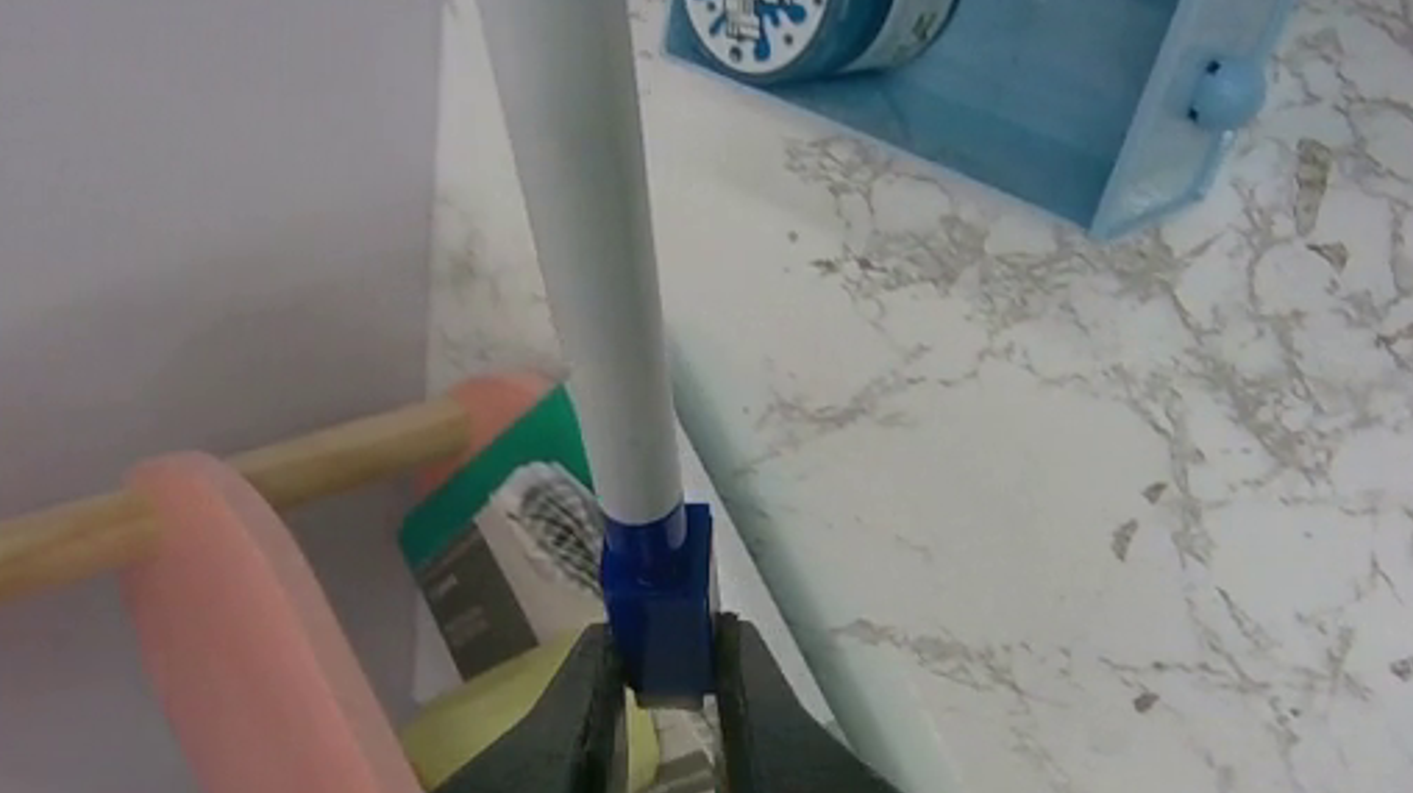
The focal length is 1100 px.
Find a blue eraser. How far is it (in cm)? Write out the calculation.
Location: (660, 563)
Opposite edges: (608, 607), (711, 604)
Size in the image = √((711 − 608)² + (607 − 604)²) = 103 px
Real size ≈ 1.2 cm
Depth = focal length × real size ÷ size in the image = 1100 × 1.2 ÷ 103 = 12.8 cm
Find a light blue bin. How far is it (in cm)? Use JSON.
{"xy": [1088, 84], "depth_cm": 33.9}
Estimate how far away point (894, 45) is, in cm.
34.8
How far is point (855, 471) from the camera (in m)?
0.448
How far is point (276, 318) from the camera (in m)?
0.546
